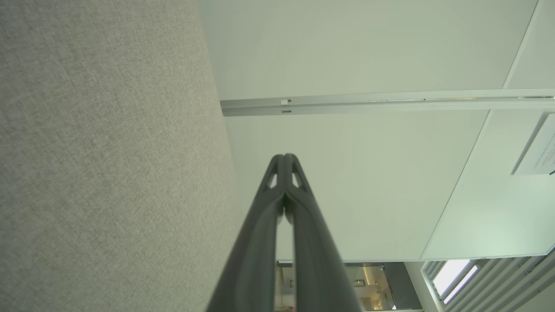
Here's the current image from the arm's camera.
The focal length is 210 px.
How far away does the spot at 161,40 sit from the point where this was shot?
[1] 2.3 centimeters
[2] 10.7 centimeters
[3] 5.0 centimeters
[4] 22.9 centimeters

[4]

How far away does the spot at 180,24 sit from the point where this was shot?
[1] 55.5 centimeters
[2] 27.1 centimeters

[2]

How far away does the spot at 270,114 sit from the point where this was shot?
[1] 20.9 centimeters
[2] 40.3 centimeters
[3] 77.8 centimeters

[3]

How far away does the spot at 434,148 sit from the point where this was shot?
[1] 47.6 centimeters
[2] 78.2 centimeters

[2]

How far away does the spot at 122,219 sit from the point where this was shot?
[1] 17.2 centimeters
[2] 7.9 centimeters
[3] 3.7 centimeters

[1]

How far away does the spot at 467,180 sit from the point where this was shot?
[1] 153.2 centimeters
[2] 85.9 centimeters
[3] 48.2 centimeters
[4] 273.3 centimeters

[2]

